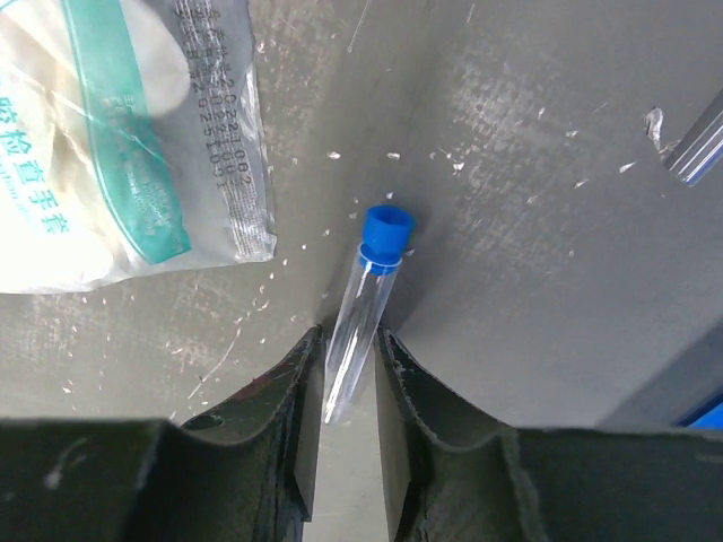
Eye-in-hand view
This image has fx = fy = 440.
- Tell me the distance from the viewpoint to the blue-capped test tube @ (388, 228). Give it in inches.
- 4.7 in.
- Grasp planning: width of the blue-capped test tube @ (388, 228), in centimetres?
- roughly 1.3 cm
